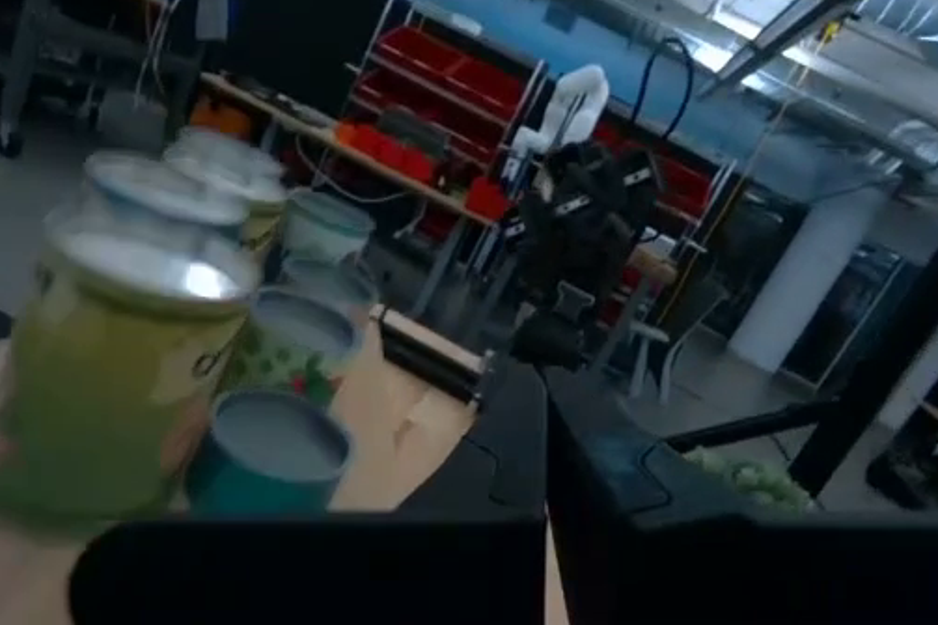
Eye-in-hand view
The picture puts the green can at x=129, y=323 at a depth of 7 inches.
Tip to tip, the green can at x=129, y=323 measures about 4 inches.
